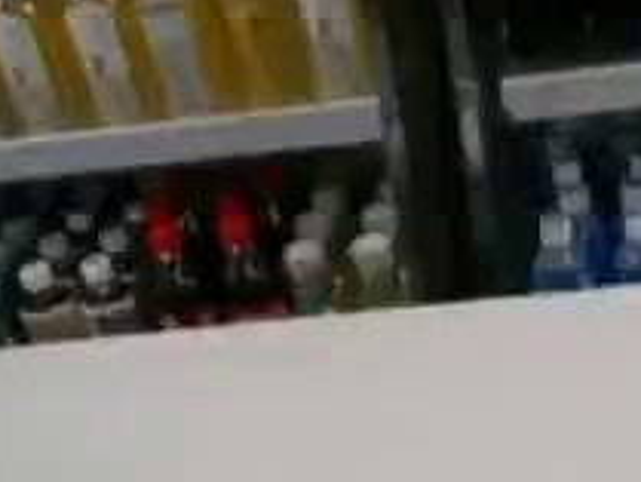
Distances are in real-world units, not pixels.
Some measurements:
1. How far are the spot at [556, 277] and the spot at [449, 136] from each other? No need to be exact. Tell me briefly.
About 196mm apart.
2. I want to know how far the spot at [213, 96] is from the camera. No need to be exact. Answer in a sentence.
It's roughly 991mm from the lens.
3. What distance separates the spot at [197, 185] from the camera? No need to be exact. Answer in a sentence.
Its depth is about 1154mm.
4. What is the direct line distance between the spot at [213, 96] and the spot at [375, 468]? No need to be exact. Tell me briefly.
Approximately 674mm.
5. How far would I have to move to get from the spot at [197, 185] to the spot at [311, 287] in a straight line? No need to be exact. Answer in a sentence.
That's roughly 196mm.
